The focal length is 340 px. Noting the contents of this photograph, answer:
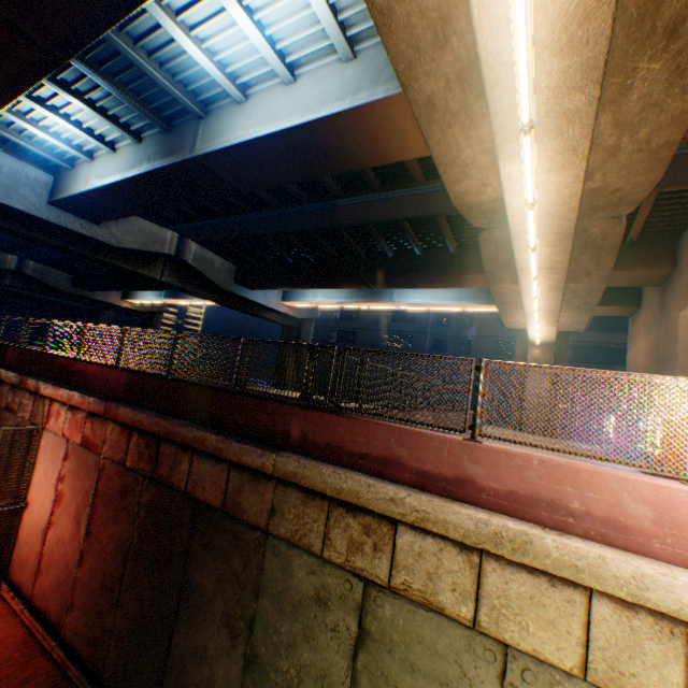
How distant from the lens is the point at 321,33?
786 cm

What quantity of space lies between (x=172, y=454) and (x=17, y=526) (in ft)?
25.2

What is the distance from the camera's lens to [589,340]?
3170cm

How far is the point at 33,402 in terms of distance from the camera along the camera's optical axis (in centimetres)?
1195

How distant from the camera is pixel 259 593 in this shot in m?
6.23

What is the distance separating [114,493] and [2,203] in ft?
46.7

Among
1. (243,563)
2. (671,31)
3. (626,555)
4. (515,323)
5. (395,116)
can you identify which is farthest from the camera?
(515,323)

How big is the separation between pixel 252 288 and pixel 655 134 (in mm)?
24254

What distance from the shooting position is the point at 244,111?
9.73 metres

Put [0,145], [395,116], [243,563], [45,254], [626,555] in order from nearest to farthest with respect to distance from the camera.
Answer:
[626,555] < [243,563] < [395,116] < [0,145] < [45,254]

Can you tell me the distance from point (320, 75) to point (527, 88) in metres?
5.48

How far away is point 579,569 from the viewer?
13.0 ft

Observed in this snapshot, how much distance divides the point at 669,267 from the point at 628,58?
38.8 ft

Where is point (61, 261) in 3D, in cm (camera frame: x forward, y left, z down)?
(3491, 2863, -834)

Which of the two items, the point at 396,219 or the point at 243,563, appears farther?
the point at 396,219

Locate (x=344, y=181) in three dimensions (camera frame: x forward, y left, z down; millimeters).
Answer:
(13867, -22, -6565)

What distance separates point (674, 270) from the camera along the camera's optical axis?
43.3 feet

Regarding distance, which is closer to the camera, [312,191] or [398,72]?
[398,72]

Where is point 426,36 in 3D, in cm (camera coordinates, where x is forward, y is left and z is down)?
(516, -123, -462)

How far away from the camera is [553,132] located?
5809 millimetres

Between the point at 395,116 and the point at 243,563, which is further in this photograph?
the point at 395,116

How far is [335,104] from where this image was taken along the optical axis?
26.3 ft

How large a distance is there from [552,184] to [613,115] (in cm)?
136
